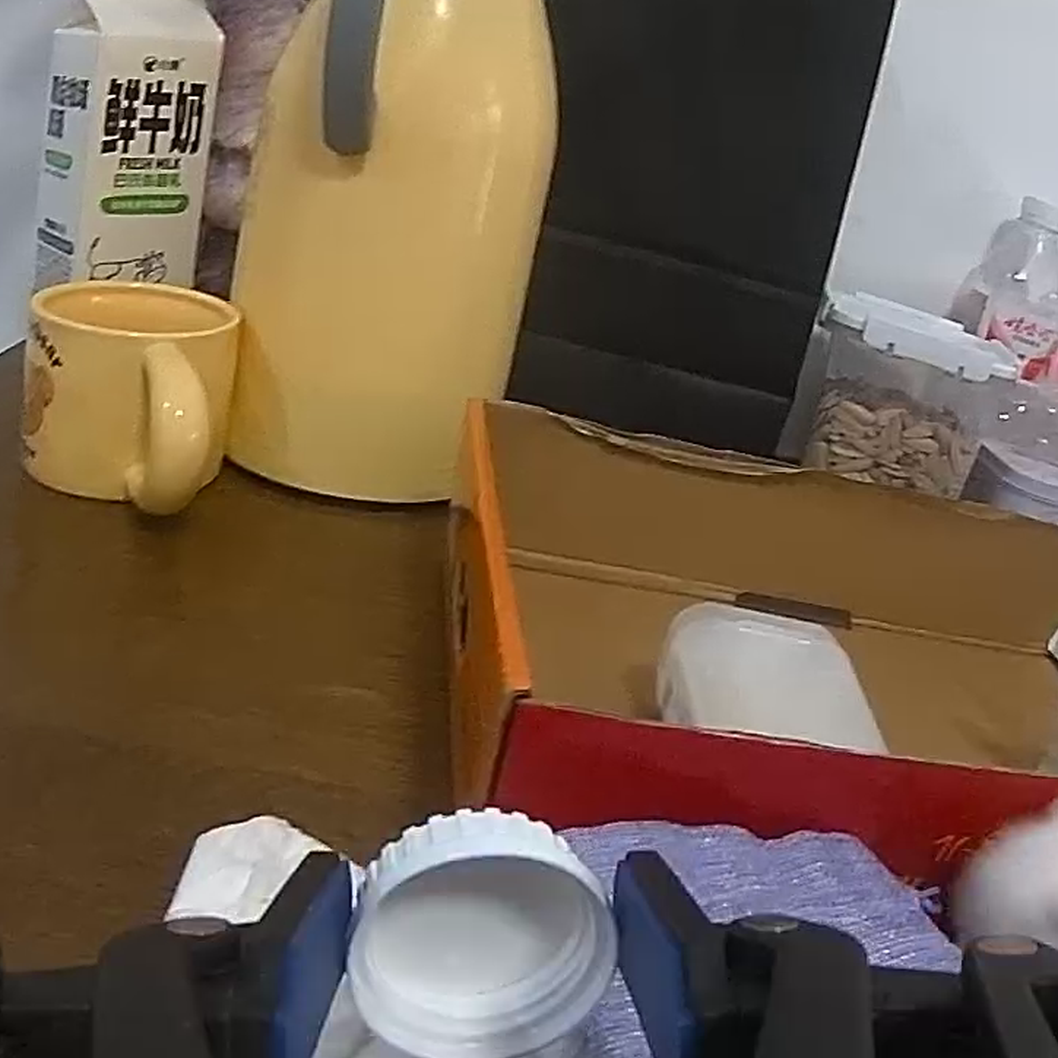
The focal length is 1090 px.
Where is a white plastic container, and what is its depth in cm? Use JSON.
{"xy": [773, 680], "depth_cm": 33.5}
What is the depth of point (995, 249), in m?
0.655
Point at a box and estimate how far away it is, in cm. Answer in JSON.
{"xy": [788, 775], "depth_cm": 24.5}
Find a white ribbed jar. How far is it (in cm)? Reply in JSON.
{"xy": [481, 943], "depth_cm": 15.4}
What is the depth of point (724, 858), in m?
0.232
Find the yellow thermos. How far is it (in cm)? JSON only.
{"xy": [408, 219], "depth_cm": 44.1}
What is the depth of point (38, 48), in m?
0.632
